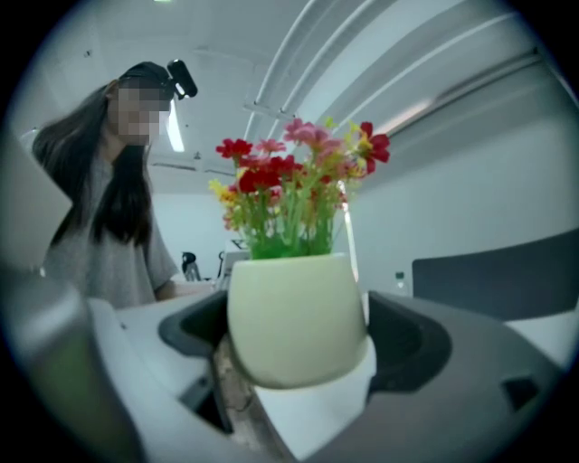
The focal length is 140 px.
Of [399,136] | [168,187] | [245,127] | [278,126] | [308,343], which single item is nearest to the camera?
[308,343]

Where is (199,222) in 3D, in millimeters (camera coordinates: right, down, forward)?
(-2162, -180, 2879)

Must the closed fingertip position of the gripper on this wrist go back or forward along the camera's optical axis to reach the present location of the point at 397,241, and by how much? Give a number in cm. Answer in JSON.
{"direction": "forward", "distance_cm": 58.6}

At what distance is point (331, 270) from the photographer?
0.238 feet

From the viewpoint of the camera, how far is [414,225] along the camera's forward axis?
60.0 cm

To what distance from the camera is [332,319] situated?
64 mm

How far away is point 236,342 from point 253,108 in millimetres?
1074

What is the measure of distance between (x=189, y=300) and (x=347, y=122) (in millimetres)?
1085

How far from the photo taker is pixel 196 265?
5.912ft

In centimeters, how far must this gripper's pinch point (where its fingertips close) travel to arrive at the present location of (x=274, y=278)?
4.7

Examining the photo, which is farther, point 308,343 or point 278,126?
point 278,126

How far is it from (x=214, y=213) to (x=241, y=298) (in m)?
3.545

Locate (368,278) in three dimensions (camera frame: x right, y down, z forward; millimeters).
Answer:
(553, 352, 865)

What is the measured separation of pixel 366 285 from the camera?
87.7 centimetres

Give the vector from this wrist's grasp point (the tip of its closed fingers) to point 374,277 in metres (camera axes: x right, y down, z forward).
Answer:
(0.579, 0.275, 0.722)

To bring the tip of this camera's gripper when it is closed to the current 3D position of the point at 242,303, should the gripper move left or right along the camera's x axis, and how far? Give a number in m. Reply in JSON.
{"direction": "left", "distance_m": 0.021}

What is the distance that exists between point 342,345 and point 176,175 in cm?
432.9

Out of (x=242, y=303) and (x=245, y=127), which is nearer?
(x=242, y=303)

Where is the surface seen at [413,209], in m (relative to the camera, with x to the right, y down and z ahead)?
(0.678, -0.112, 0.600)

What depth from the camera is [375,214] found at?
2.689 ft

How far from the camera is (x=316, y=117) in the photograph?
0.832m

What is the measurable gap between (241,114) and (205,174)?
6.784ft

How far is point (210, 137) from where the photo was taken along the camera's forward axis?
218.6 cm

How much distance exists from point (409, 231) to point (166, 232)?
395.3cm

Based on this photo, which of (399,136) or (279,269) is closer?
(279,269)

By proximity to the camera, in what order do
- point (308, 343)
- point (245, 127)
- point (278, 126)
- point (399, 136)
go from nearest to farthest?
1. point (308, 343)
2. point (399, 136)
3. point (278, 126)
4. point (245, 127)

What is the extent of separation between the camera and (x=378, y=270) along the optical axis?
0.802 metres
